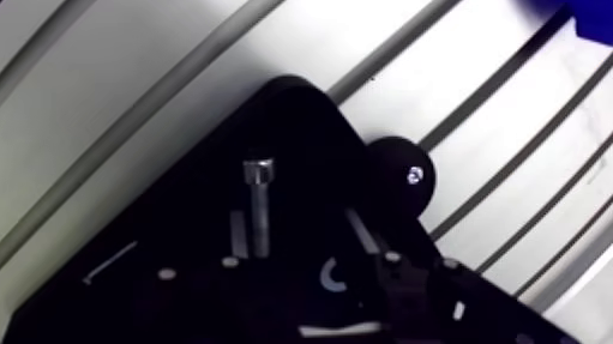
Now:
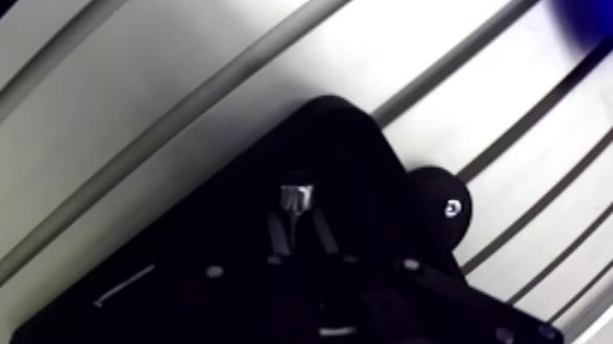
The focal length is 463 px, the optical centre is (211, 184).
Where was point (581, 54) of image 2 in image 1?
[538, 23]
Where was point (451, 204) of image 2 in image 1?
[413, 171]
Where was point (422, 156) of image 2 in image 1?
[382, 127]
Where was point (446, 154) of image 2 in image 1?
[407, 123]
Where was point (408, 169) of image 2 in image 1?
[368, 141]
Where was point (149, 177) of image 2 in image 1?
[126, 161]
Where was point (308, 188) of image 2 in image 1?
[269, 162]
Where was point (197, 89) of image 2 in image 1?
[164, 77]
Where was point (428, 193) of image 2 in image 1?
[390, 162]
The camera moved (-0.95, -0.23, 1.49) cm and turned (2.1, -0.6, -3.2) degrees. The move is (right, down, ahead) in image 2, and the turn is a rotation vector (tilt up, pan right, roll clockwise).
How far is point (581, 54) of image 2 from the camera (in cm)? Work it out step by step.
Same point in image 1: (538, 23)
Lens distortion: too large to triangulate
Depth ≈ 16.5 cm
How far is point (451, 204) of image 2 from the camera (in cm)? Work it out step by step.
Same point in image 1: (413, 171)
Lens distortion: too large to triangulate
Depth ≈ 17.9 cm
